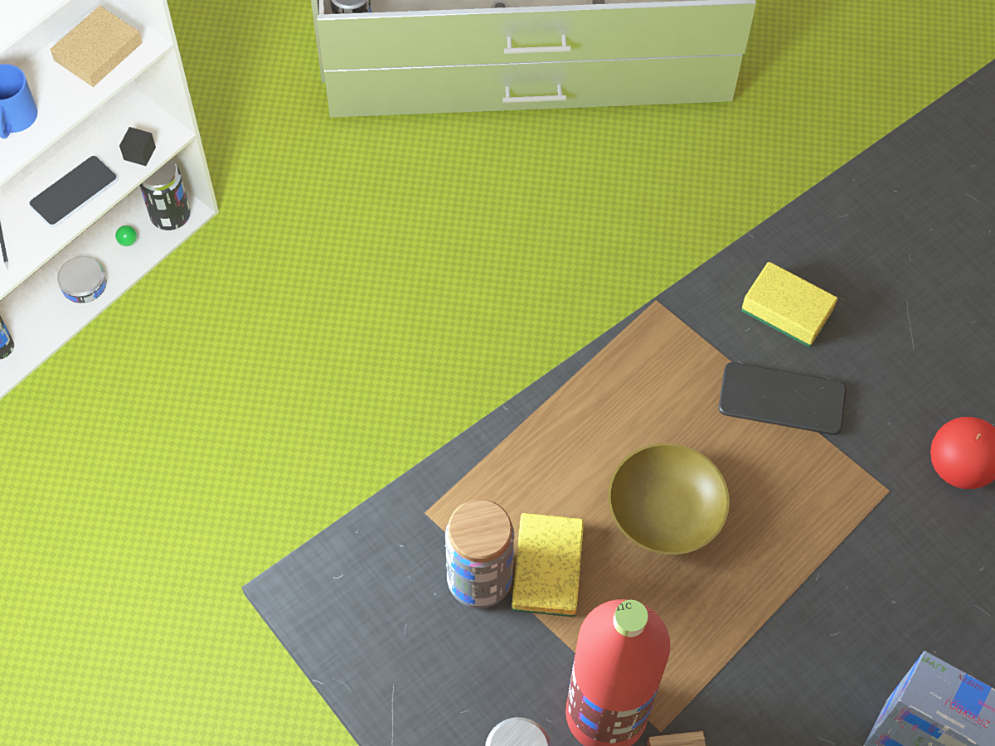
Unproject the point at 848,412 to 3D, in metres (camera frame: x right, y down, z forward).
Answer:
(0.415, 0.047, 1.946)

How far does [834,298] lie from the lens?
1.98 metres

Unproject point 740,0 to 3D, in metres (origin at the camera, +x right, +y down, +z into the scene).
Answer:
(0.442, -0.677, 2.988)

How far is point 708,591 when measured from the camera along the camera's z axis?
183.8 cm

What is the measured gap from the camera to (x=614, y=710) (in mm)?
1613

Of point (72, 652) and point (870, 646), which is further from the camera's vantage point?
point (72, 652)

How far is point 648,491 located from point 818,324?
294 millimetres

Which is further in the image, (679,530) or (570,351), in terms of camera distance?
(570,351)

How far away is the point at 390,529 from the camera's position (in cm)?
186.9

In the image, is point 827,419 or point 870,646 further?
point 827,419

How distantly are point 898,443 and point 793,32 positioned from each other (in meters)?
1.63

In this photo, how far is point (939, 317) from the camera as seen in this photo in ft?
6.59

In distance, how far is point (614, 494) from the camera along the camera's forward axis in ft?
6.12

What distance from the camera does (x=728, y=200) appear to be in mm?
3163

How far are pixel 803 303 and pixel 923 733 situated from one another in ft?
1.83

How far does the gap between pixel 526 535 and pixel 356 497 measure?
1.06 meters

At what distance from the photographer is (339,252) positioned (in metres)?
3.10
